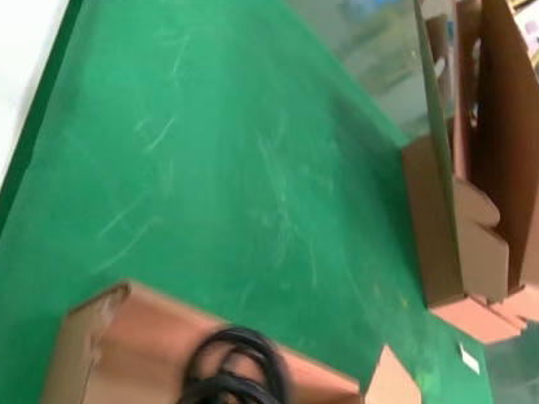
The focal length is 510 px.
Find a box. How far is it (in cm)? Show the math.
Location: (487, 163)
Endpoints: (468, 1), (523, 328)
Size in the image = sqrt((523 - 468)^2 + (328 - 1)^2) = 332 px
Physical size: about 38.6 cm
Depth = focal length * physical size / size in the image = 510 * 38.6 / 332 = 59.3 cm
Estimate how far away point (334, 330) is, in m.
0.417
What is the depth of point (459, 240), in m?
0.451
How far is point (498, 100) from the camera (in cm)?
50.3
